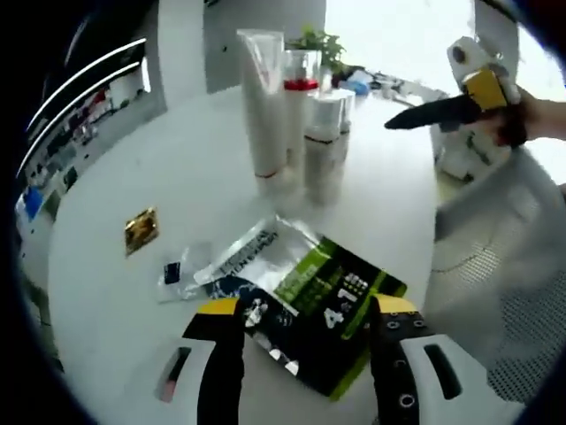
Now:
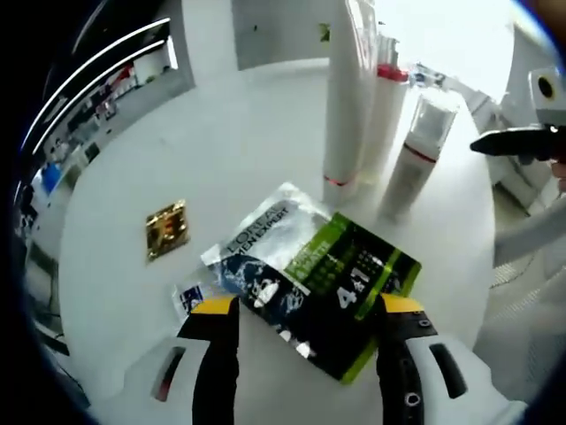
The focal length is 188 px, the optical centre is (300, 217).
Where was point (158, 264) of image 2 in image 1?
[135, 257]
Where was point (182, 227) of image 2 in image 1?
[153, 226]
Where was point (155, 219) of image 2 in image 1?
[132, 222]
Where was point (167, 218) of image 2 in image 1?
[142, 220]
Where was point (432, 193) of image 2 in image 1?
[364, 180]
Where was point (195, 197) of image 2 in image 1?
[164, 202]
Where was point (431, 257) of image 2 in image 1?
[358, 230]
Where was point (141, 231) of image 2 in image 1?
[121, 234]
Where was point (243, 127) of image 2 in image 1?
[204, 145]
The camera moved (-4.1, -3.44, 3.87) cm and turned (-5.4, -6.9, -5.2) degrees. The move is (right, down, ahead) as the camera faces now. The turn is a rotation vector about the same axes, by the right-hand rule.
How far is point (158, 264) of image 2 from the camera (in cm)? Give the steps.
In image 1: (135, 257)
Lens distortion: too large to triangulate
Depth by eye ≈ 14.7 cm
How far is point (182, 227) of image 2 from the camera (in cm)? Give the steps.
In image 1: (153, 226)
Lens distortion: too large to triangulate
Depth by eye ≈ 17.1 cm
